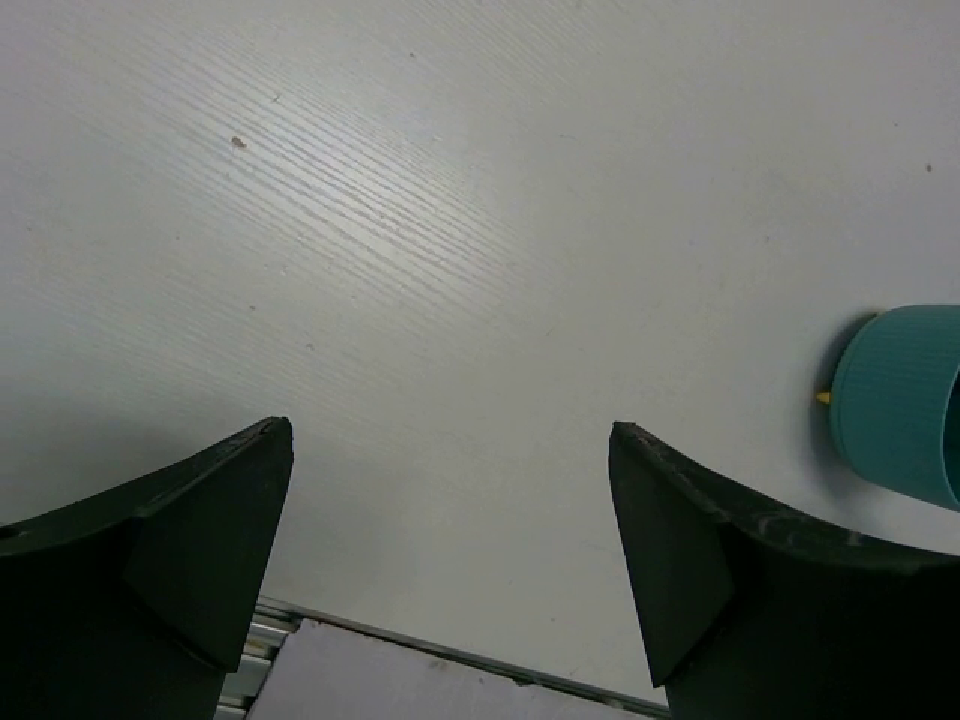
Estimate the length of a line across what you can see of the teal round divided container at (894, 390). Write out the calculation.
True size ≈ 13.2 cm
Edge pixels: (894, 309), (894, 489)
Size in the image = 489 − 309 = 180 px
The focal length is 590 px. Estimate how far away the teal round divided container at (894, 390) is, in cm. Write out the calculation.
Distance from the camera = focal length × true size ÷ size in the image = 590 × 13.2 ÷ 180 = 43.3 cm
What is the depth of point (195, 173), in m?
0.28
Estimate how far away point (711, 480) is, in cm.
10.1
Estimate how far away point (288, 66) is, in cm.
28.6
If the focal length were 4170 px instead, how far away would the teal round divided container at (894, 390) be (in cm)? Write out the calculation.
Distance from the camera = focal length × true size ÷ size in the image = 4170 × 13.2 ÷ 180 = 305.8 cm
